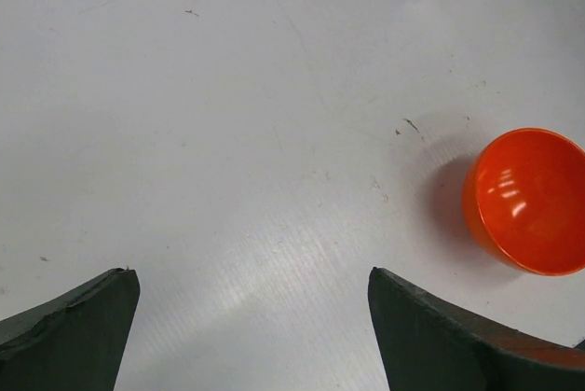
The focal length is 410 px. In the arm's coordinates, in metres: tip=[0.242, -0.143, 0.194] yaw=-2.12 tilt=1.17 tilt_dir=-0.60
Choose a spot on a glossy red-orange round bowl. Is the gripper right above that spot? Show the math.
Glossy red-orange round bowl: at (535, 190)
Going straight down, the gripper lands at: (227, 309)
Gap right in the image: about 0.232 m
Gap up in the image: about 0.089 m
Image right, in the arm's axes = (cos(yaw), sin(yaw)) = (cos(-2.12), sin(-2.12)) = (-0.522, -0.853)
Image up, in the arm's axes = (-sin(yaw), cos(yaw)) = (0.853, -0.522)
Move = gap right * image right + gap up * image up = 0.232 * (-0.522, -0.853) + 0.089 * (0.853, -0.522) = (-0.045, -0.244) m
Target = tip + move = (0.242, -0.143) + (-0.045, -0.244) = (0.197, -0.387) m
Length of the move = sqrt((-0.045)^2 + (-0.244)^2) = 0.248 m
Lined up (within 0.02 m)? 0.248 >= 0.02, so no
